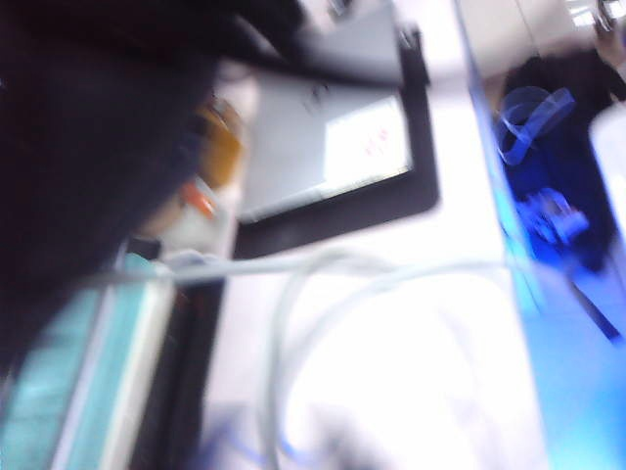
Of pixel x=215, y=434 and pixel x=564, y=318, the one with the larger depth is pixel x=215, y=434.
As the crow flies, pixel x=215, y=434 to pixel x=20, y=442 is 18.8cm.
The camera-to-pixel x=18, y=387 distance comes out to 47.4cm.
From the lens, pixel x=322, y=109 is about 57.0cm away.
